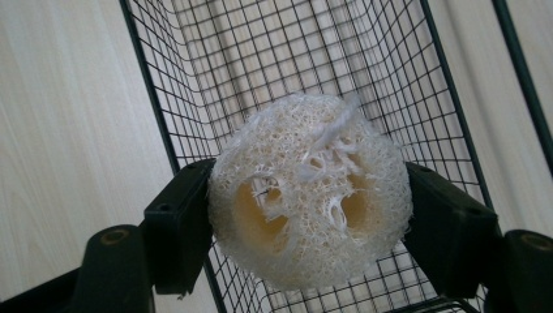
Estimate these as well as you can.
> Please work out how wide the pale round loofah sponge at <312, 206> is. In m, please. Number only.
0.050
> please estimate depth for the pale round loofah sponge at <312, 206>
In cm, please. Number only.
7.1
